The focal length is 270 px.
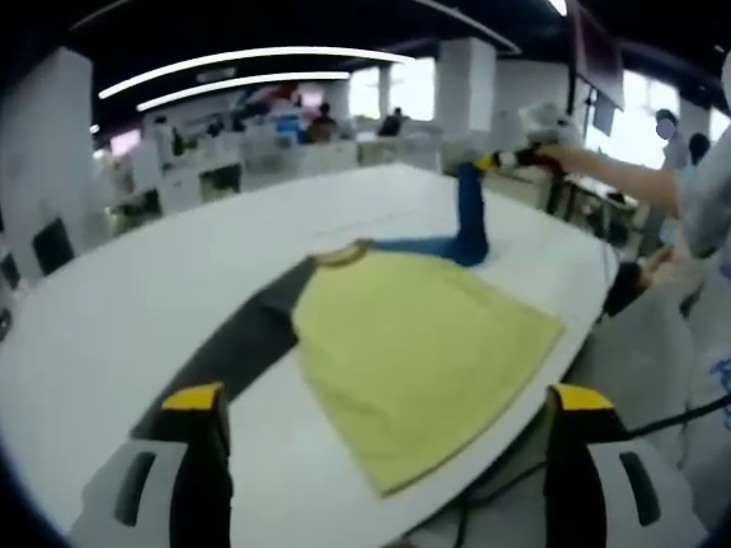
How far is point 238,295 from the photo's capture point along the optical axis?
453 mm

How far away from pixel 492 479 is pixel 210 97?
23.724ft

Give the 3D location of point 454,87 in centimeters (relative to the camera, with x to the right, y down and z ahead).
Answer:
(141.4, -311.6, 352.5)

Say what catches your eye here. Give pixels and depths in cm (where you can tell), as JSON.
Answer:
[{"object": "shirt", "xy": [420, 347], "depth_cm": 34.8}, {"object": "white table", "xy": [122, 322]}]

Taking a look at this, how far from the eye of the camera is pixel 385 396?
28.8 cm

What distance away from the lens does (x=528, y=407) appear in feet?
0.831

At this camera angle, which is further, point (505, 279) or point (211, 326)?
point (505, 279)

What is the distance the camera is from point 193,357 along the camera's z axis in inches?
12.96

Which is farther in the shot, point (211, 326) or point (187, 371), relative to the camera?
point (211, 326)

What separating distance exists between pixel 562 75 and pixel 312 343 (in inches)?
215.63

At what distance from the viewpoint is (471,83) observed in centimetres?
326.4

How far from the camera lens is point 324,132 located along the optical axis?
2.393 m

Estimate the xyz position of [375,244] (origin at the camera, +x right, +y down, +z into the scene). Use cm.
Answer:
(2.2, -6.4, 59.3)

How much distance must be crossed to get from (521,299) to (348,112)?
7.166 m

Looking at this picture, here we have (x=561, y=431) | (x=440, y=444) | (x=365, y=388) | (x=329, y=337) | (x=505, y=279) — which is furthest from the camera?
(x=505, y=279)

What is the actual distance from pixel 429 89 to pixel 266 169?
4632mm

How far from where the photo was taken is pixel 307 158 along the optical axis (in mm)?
2304

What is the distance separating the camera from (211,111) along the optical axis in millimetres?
4750
